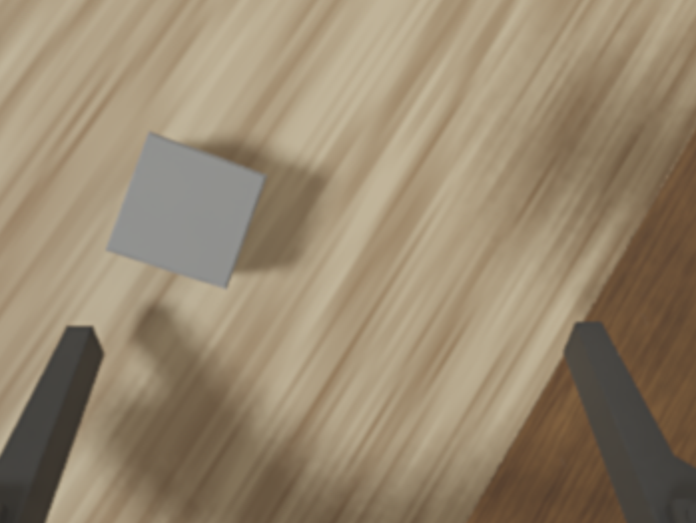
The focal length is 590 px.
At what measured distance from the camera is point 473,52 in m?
0.145

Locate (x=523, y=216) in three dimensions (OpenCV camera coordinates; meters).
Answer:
(0.045, -0.012, 0.153)

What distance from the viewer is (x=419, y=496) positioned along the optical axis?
0.151 metres

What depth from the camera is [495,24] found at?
5.75 inches

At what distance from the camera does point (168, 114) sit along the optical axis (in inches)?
4.99

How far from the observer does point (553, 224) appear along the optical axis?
15.5cm

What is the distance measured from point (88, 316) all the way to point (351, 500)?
76 millimetres

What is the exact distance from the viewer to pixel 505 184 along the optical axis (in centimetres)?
15.0

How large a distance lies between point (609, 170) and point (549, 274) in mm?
32

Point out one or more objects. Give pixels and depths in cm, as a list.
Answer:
- block [186,212]: 10.8 cm

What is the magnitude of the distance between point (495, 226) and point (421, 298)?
26 millimetres

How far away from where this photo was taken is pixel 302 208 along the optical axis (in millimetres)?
137

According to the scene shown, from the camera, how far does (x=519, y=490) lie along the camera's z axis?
1154 millimetres

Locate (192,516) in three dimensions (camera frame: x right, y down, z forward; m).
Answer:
(-0.035, 0.058, 0.136)
